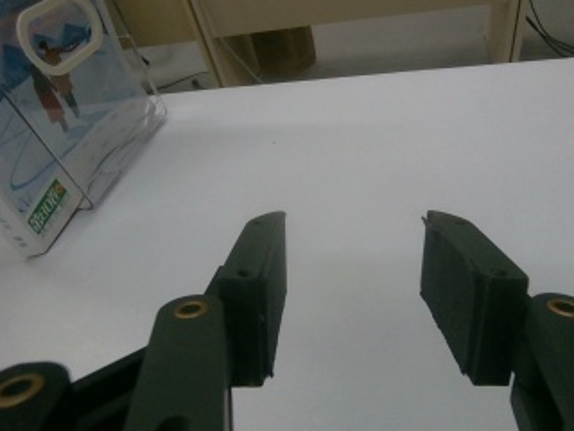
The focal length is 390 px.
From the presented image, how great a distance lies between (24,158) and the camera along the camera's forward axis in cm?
28.3

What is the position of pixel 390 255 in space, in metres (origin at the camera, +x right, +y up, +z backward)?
(0.060, -0.023, -0.223)

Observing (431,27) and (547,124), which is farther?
(431,27)

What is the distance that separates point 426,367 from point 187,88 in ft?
7.042

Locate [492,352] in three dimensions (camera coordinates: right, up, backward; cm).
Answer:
(3.9, -2.6, -7.0)

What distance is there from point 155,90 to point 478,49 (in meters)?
1.805

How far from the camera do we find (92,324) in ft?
0.794

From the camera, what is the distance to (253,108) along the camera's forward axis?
390 mm

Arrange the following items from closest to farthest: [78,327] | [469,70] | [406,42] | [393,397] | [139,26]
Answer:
[393,397], [78,327], [469,70], [139,26], [406,42]

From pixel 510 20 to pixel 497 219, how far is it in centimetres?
144.8

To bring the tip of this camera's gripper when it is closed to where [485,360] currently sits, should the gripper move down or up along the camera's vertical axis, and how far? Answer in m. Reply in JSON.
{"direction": "down", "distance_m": 0.021}

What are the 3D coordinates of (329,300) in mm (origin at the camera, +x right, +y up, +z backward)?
(23, -46, -212)

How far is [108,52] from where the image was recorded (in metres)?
0.349

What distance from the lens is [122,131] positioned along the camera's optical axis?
378 mm

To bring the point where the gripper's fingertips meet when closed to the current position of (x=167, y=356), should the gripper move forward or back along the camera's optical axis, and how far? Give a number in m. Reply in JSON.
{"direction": "back", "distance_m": 0.050}

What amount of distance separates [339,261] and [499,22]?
165.7 centimetres

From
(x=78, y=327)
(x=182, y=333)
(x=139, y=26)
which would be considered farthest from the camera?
(x=139, y=26)

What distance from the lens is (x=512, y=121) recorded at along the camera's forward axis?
28.3cm

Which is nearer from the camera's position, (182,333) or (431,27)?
(182,333)

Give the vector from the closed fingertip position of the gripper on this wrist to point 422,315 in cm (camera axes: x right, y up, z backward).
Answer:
(5.0, -4.3, -8.0)

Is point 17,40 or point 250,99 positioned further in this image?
point 250,99

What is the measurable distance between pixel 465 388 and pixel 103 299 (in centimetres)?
21.4

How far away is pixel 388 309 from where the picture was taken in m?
0.198

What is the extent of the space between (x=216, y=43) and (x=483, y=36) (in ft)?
4.183

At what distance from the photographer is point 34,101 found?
0.945ft

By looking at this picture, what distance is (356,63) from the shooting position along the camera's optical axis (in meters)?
1.915

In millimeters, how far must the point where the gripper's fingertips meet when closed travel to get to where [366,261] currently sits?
118
